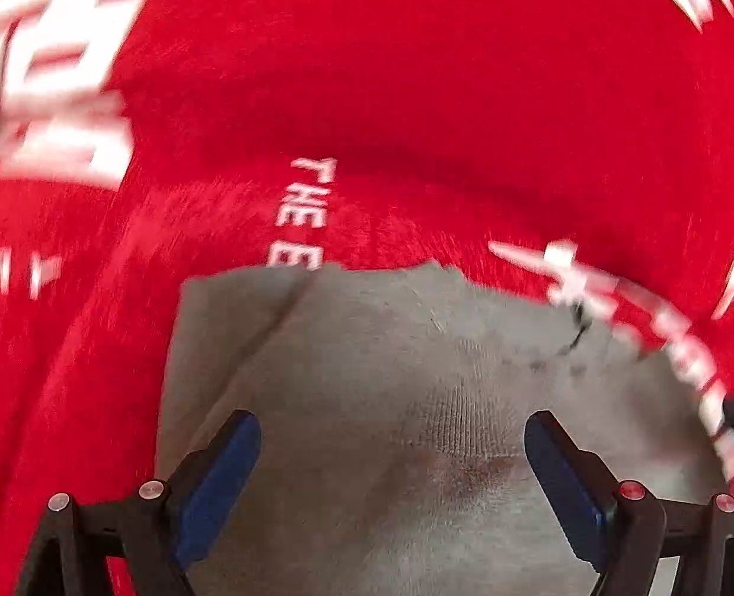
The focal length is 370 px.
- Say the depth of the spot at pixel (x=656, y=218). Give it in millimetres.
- 255mm
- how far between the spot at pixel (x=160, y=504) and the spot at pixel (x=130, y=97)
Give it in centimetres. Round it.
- 29cm
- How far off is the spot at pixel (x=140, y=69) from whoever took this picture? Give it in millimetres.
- 196mm
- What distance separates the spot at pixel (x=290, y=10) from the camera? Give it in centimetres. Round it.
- 18cm
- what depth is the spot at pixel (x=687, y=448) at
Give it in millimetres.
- 211mm
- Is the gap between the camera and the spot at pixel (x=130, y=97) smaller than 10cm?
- no
